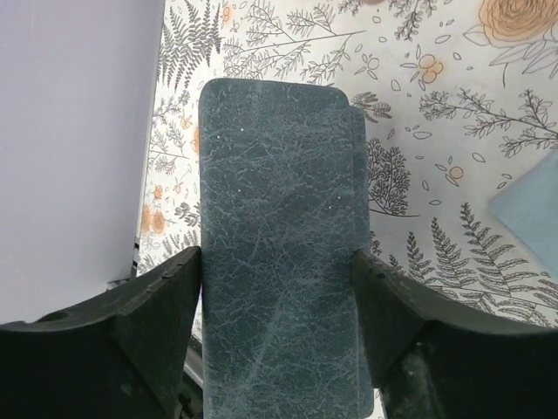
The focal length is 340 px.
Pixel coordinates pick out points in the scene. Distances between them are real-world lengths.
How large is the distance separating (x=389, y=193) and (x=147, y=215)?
1.113 feet

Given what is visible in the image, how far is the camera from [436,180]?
0.21 meters

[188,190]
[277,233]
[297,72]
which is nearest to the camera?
[277,233]

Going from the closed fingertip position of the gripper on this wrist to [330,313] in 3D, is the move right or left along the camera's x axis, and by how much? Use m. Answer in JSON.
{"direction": "right", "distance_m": 0.023}

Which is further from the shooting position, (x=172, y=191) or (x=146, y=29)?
(x=146, y=29)

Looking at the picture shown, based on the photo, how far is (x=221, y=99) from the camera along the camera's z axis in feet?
0.46

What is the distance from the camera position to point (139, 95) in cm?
48.2

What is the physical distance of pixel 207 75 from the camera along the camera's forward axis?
1.171 ft

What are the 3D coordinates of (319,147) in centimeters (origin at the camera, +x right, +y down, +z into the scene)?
(1.7, -2.7, 14.4)

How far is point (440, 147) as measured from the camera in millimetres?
208

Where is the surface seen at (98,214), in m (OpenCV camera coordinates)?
(-0.271, 0.002, 0.506)

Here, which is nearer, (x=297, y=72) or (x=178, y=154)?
(x=297, y=72)

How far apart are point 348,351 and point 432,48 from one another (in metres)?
0.18

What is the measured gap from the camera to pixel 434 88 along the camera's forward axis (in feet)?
0.69

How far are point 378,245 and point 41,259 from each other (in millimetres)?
464

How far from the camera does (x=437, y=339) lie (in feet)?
0.24

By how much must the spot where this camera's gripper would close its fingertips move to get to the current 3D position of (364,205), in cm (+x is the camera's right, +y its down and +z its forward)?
(3.9, -2.2, 0.3)

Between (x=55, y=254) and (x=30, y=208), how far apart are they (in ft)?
0.25

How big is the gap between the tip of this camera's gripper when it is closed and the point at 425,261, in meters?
0.12

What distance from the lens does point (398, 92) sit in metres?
0.22

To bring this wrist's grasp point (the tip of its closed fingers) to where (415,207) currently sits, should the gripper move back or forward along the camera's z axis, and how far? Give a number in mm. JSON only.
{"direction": "forward", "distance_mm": 70}

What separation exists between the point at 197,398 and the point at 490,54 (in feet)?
1.35

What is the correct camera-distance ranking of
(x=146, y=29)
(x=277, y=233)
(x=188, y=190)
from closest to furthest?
(x=277, y=233), (x=188, y=190), (x=146, y=29)

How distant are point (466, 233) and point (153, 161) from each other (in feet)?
1.23

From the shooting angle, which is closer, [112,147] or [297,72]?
[297,72]

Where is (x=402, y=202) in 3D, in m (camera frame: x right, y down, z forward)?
(0.081, -0.006, 0.225)

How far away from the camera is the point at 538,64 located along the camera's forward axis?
17.5 cm
